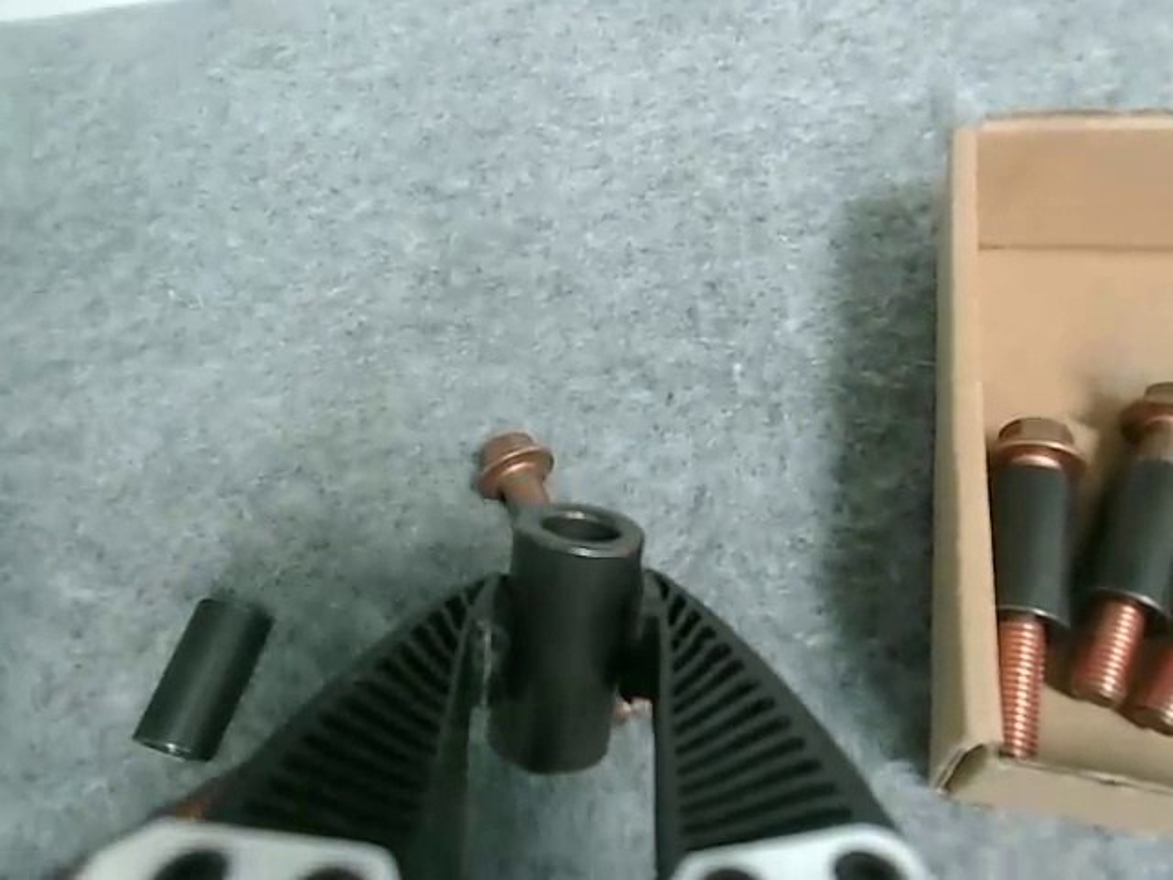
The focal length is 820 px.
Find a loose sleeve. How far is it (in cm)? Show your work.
Location: (204, 677)
Opposite edges: (169, 660), (242, 694)
Span in pixels = √((242 − 169)² + (694 − 660)²) = 81 px
True span ≈ 1.8 cm
Depth = focal length × true span ÷ span in pixels = 820 × 1.8 ÷ 81 = 18.2 cm
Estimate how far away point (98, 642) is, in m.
0.21
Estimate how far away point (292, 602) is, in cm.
20.6
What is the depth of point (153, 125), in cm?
34.0
